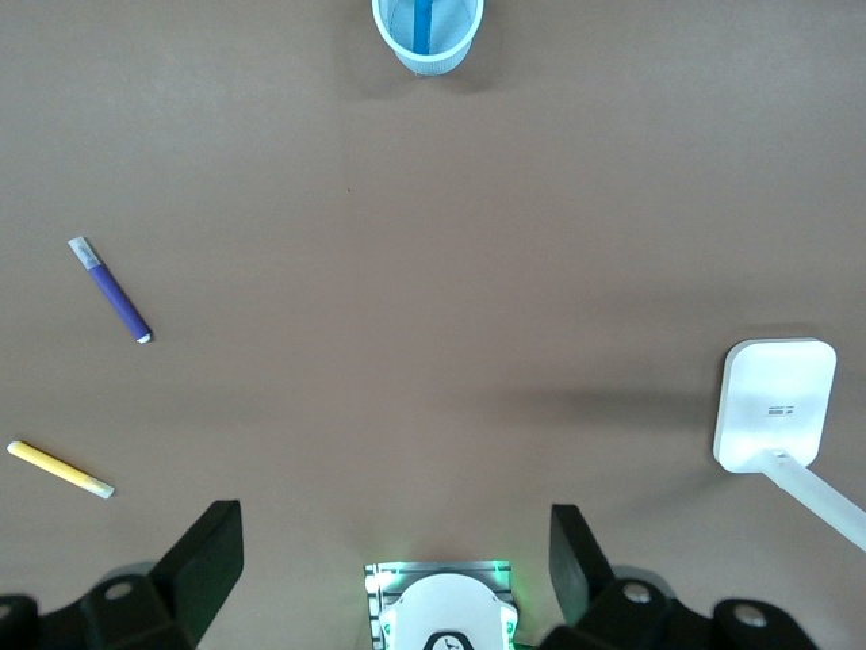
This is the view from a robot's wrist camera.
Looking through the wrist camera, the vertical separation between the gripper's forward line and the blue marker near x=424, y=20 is 0.293 meters up.
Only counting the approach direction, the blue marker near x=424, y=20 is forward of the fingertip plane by 0.329 meters.
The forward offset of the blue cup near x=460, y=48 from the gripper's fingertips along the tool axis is 0.297 meters.
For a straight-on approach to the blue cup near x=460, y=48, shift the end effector 0.034 meters to the right and 0.257 meters up.
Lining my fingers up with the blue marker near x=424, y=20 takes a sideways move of 0.003 meters to the right.
